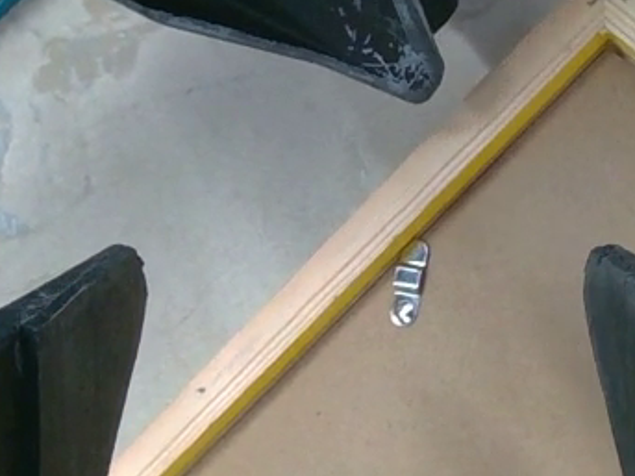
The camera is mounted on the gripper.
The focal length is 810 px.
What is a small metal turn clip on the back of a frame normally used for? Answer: Holding the backing board in place
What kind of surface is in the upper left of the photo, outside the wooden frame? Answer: A smooth grey surface with stains
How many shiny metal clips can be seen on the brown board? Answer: There is one shiny metal clip on the board.
Please determine whether the surface at (71,112) is closer to the camera than the surface at (280,234). Answer: no
Tell me the distance from the viewpoint to the surface at (26,321). Answer: 0.106 meters
Please report the distance between the lens and the silver turn clip at (410,282). Answer: 0.225 meters
